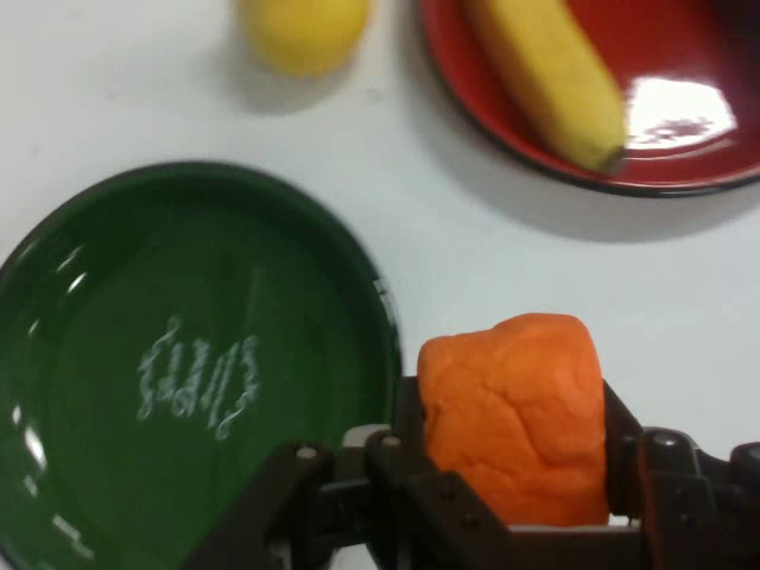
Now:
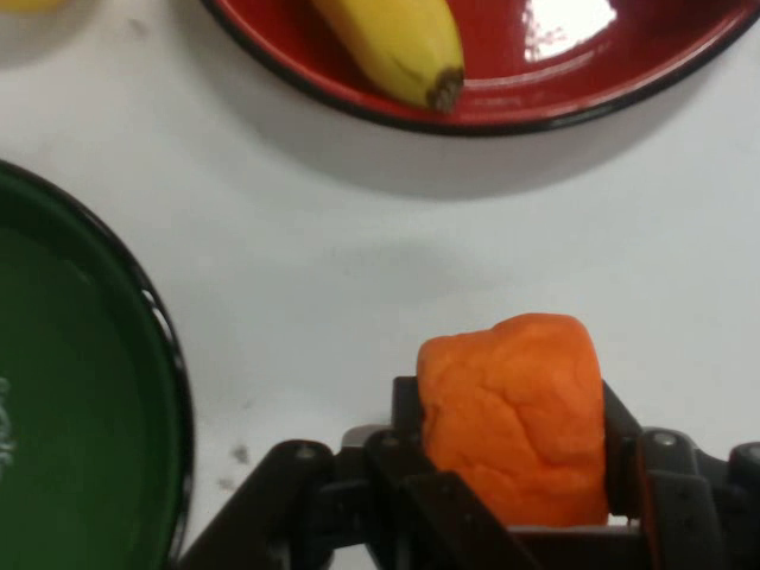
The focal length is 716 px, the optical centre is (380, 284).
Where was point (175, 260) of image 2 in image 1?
[384, 264]
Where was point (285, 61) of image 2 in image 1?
[492, 129]
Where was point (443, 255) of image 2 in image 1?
[588, 282]
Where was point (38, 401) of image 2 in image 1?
[281, 352]
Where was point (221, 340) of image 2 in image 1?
[413, 325]
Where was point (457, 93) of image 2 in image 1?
[619, 163]
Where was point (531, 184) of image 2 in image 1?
[661, 237]
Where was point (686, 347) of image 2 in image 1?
out of view
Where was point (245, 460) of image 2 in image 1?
hidden
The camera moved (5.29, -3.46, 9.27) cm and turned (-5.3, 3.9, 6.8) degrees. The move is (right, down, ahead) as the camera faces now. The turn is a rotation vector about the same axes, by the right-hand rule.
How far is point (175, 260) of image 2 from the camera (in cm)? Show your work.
Match in image 1: (384, 264)
Lens distortion: small
With the camera's turn undone = (384, 264) rotated by (5.3, -3.9, -6.8) degrees = (329, 200)
Disparity in x = 329 - 175 = 154 px
Pixels from centre = 329 - 380 = -51 px
Depth = (focal length * move right - pixels from centre * move ahead) / disparity = (716 * 5.29 - (-51) * 9.27) / 154 = (3787.64 - (-472.77)) / 154 = 4260.41 / 154 = 27.7 cm
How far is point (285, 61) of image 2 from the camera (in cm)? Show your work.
Match in image 1: (492, 129)
Lens distortion: small
With the camera's turn undone = (492, 129) rotated by (5.3, -3.9, -6.8) degrees = (421, 50)
Disparity in x = 421 - 285 = 136 px
Pixels from centre = 421 - 380 = 41 px
Depth = (focal length * move right - pixels from centre * move ahead) / disparity = (716 * 5.29 - 41 * 9.27) / 136 = (3787.64 - 380.07) / 136 = 3407.57 / 136 = 25.1 cm
